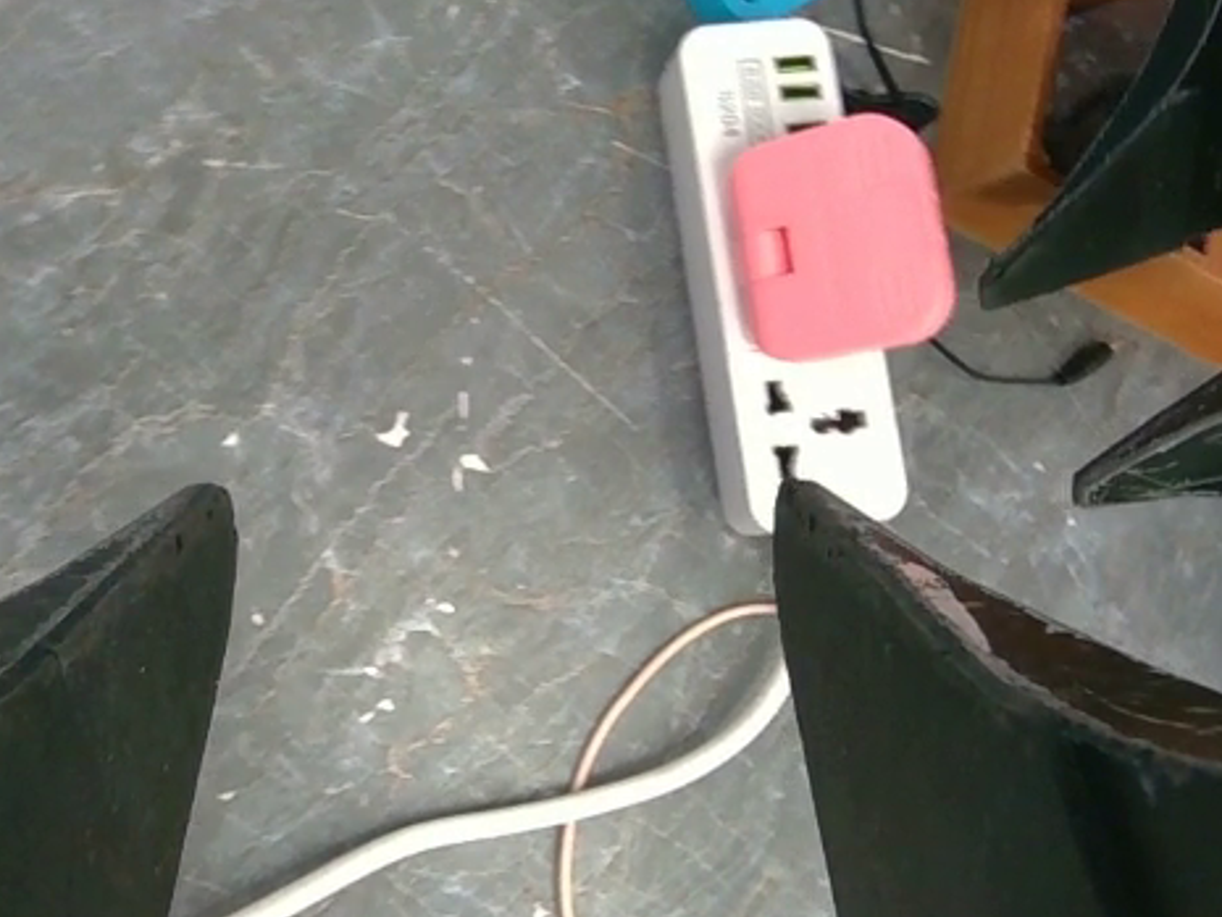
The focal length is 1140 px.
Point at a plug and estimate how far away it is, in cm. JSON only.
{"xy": [842, 232], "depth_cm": 31.7}
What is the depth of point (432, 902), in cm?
30.9
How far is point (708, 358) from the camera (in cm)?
35.7
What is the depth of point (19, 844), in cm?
8.4
